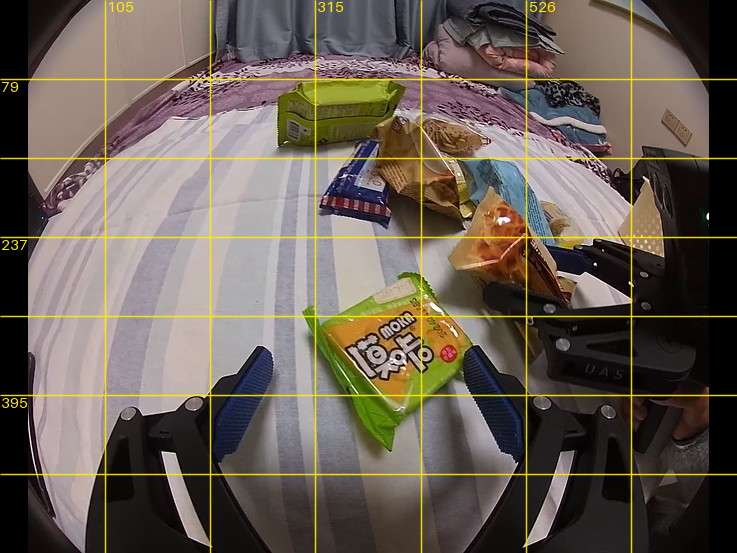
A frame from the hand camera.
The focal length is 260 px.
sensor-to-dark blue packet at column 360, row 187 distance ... 0.198 m.
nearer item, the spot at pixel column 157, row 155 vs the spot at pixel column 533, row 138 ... The spot at pixel column 157, row 155.
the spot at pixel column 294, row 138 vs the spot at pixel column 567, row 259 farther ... The spot at pixel column 294, row 138.
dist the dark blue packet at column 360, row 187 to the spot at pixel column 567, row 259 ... 0.171 m.
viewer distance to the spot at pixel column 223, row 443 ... 0.062 m.
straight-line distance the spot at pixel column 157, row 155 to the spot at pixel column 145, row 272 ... 0.294 m.
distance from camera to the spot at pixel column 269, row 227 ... 0.189 m.
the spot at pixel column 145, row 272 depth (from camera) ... 0.152 m.
